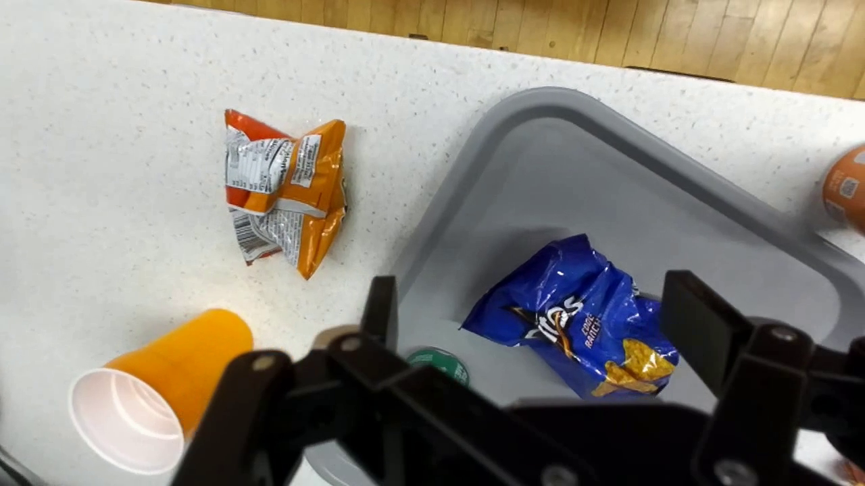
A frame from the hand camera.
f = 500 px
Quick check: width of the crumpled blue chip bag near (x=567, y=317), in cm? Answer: 12.1 cm
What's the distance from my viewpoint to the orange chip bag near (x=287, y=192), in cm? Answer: 34.2 cm
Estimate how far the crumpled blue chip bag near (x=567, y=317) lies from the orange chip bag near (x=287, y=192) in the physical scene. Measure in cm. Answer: 21.0 cm
